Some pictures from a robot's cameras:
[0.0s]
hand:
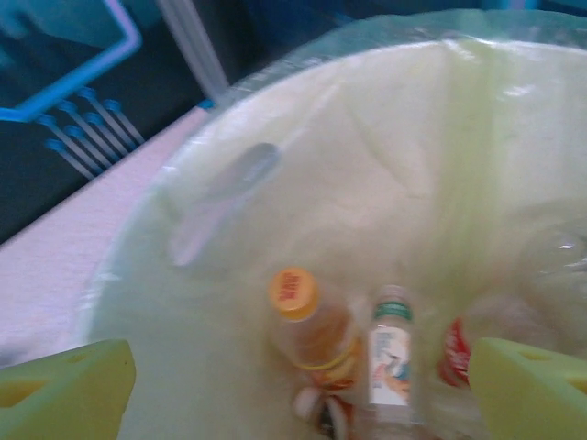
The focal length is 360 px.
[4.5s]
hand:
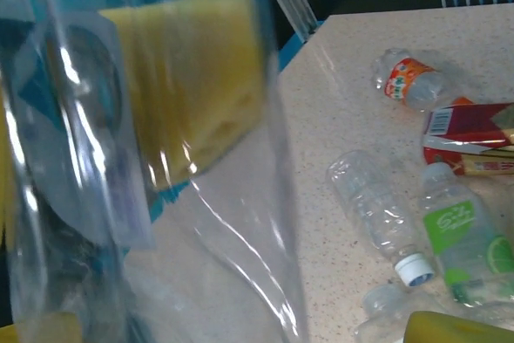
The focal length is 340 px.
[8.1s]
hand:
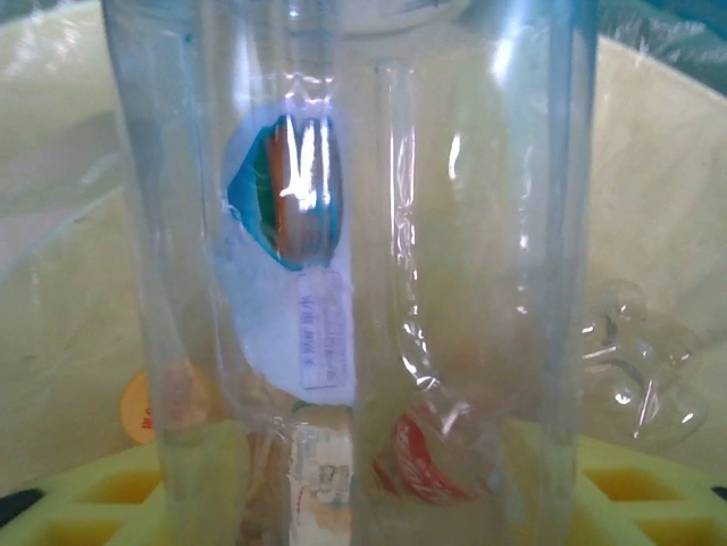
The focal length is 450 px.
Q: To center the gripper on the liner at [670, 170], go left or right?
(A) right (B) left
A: (A)
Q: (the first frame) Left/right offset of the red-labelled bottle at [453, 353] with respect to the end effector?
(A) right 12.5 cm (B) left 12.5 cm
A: (A)
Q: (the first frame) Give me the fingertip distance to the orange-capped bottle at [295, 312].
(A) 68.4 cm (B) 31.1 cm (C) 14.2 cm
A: (C)
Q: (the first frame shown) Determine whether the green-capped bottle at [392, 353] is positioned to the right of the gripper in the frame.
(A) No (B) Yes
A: (B)
